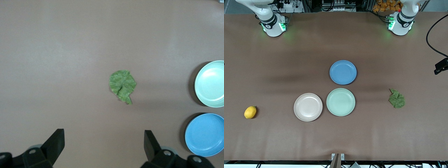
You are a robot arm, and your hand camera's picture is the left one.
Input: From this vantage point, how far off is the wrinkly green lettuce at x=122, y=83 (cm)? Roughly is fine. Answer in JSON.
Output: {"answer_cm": 57}
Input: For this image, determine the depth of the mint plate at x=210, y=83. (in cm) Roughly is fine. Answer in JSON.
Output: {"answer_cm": 58}
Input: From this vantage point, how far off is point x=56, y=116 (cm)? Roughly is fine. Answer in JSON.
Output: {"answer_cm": 57}
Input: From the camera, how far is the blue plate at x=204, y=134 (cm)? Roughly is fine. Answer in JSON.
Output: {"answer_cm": 60}
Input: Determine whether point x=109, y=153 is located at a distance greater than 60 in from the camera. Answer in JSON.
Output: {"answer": false}
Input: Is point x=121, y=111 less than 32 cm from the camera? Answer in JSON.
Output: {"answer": false}
